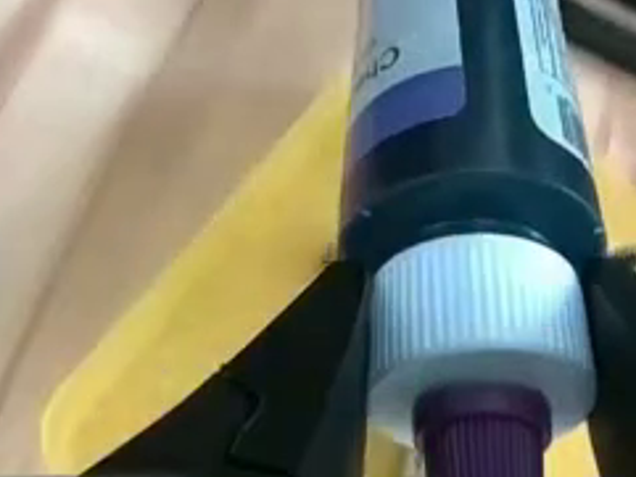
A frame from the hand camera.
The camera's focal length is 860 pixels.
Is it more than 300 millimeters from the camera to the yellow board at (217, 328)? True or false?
True
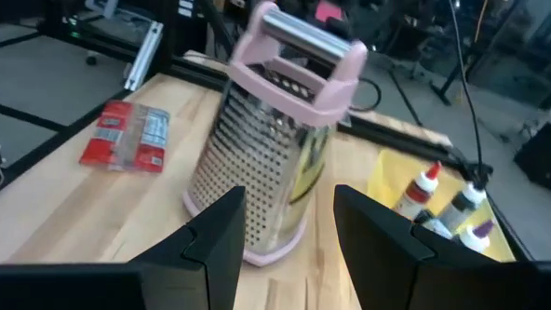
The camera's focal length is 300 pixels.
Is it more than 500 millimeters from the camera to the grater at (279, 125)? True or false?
False
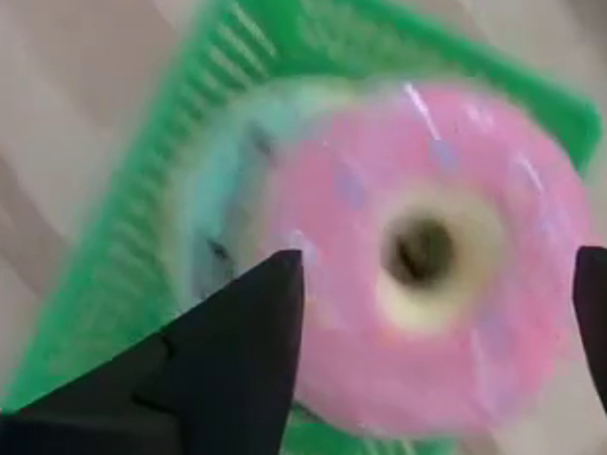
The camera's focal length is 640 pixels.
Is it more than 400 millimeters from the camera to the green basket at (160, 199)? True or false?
False
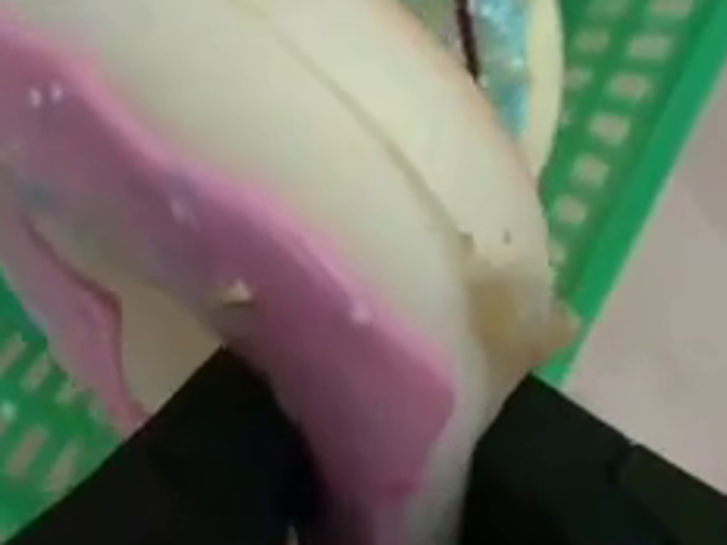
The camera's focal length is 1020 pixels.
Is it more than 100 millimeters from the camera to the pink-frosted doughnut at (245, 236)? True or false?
False
